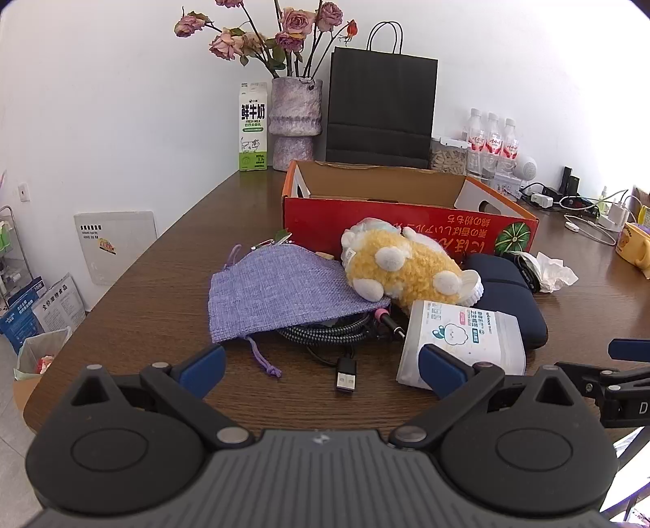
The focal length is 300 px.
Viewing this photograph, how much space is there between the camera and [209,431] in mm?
60

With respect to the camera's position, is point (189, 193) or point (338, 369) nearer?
point (338, 369)

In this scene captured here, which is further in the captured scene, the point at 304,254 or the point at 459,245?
the point at 459,245

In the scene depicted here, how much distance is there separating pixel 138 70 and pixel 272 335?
964 mm

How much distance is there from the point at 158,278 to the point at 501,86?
971mm

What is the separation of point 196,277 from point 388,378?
8.57 inches

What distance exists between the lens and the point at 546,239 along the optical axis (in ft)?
1.54

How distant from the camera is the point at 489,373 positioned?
0.281ft

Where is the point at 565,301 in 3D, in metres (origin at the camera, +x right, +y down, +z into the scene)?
(0.308, 0.037, 0.292)

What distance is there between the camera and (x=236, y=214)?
0.46 m

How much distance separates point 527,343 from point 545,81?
3.104 ft

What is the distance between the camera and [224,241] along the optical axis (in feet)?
1.23

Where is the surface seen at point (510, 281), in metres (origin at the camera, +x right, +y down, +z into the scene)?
(0.192, 0.010, 0.267)

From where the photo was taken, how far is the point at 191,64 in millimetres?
670

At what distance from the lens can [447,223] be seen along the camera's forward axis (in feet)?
1.05

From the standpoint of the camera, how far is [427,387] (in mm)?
187

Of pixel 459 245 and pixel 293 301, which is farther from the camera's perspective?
pixel 459 245
